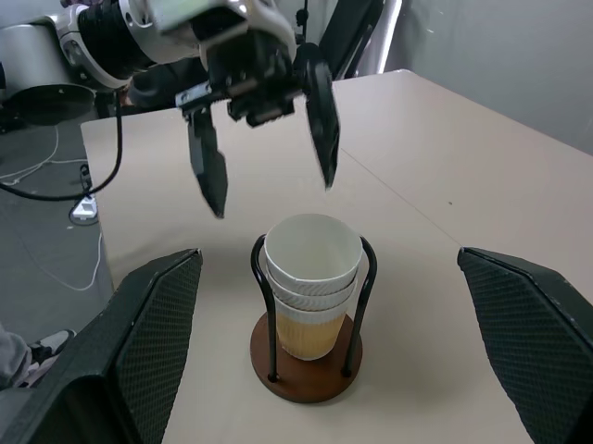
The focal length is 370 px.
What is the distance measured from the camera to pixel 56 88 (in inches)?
10.92

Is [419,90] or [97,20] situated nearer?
[97,20]

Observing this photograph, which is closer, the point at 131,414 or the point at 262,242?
the point at 131,414

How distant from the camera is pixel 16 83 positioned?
10.50 inches

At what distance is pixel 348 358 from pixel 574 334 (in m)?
0.25

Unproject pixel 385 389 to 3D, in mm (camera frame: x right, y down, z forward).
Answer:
(75, 136, 303)

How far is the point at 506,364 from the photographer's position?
0.269 feet

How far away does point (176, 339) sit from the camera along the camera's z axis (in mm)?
82

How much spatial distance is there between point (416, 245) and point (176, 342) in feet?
1.29

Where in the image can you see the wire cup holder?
(306, 368)

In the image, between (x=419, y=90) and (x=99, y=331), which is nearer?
(x=99, y=331)

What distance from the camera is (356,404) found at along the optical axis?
293mm

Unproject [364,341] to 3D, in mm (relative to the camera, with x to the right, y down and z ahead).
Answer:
(64, 106, 335)

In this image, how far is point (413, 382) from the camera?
308 millimetres

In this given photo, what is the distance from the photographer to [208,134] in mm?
247

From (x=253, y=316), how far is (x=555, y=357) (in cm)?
30.6

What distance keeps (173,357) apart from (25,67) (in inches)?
11.48

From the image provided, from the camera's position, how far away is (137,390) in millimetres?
64
